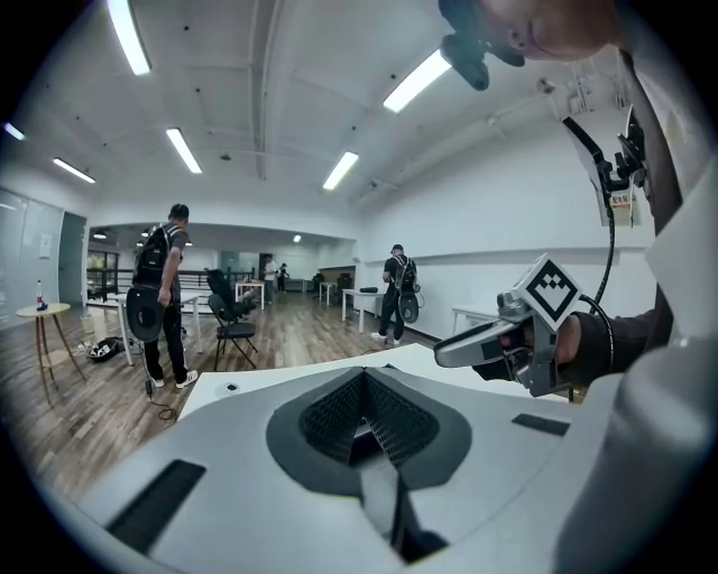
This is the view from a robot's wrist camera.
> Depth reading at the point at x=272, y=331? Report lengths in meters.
approximately 2.71 m
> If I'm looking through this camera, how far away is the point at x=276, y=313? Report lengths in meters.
approximately 3.92 m
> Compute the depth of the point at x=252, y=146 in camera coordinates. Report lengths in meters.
approximately 2.36 m
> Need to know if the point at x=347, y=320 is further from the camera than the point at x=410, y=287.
yes
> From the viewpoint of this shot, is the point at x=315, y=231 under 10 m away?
yes
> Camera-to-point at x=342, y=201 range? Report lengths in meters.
approximately 4.45 m
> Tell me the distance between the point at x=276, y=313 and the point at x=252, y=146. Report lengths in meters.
approximately 3.71 m
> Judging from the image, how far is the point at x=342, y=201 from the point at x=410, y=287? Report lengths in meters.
approximately 3.30 m
